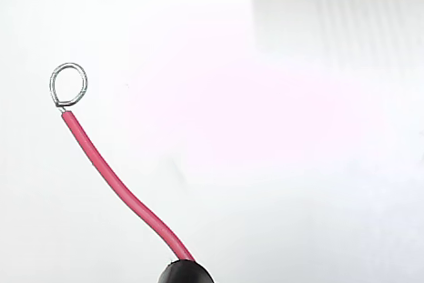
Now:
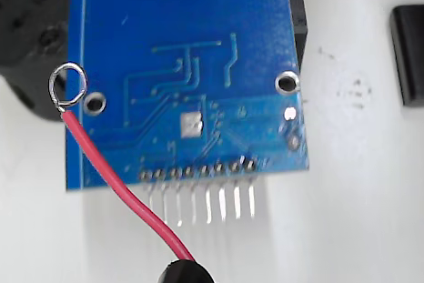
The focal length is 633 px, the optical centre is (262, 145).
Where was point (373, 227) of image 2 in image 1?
out of view
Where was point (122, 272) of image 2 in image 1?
[288, 32]
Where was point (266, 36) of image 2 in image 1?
out of view
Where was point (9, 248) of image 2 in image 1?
[162, 18]
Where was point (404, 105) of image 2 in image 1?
out of view
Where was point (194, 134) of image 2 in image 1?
out of view
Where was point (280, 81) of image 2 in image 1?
out of view
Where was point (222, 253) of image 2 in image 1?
[390, 18]
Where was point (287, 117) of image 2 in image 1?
out of view
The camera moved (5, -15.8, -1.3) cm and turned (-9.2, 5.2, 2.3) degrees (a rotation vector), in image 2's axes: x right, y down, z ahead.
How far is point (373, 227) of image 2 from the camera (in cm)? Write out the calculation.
Same point in image 1: out of view, so can't triangulate
Estimated depth ≈ 29.4 cm
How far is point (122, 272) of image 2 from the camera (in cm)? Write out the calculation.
Same point in image 1: (288, 32)
Lens distortion: too large to triangulate
Estimated depth ≈ 28.8 cm
